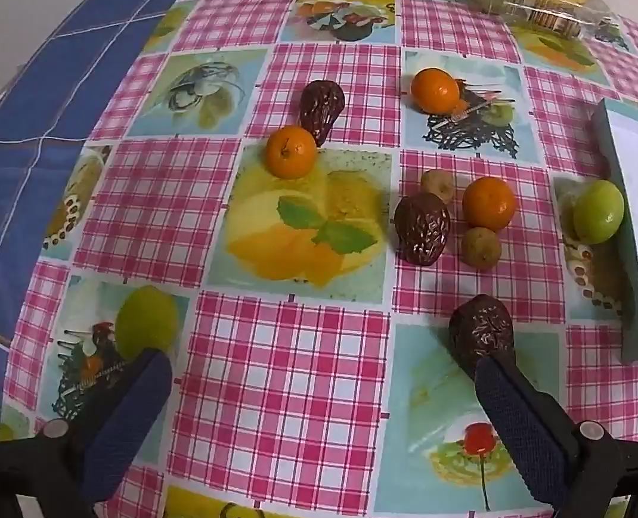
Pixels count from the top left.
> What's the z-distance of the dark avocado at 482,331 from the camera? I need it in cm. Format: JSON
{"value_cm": 18.0}
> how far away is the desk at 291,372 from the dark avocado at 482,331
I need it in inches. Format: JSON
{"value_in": 4.3}
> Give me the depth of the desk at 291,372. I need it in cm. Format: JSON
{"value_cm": 20.8}
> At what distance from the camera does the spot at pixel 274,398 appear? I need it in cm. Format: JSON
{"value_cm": 20.2}
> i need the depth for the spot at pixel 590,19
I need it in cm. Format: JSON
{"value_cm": 26.4}
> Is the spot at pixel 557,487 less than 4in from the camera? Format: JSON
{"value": true}
